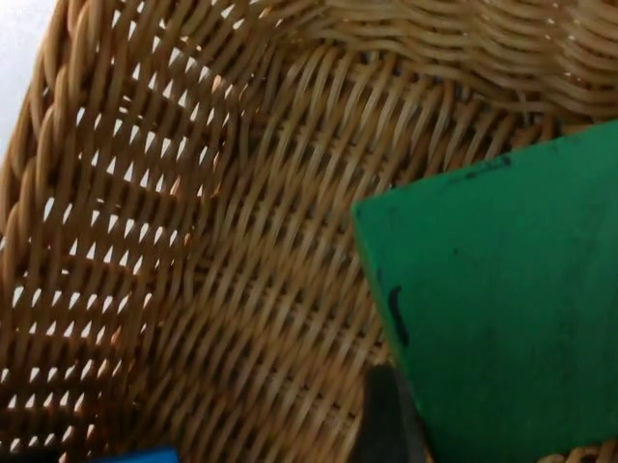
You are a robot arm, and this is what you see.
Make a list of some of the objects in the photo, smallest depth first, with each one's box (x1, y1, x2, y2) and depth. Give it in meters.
- green block: [353, 123, 618, 463]; 0.097 m
- brown wicker basket: [0, 0, 618, 462]; 0.177 m

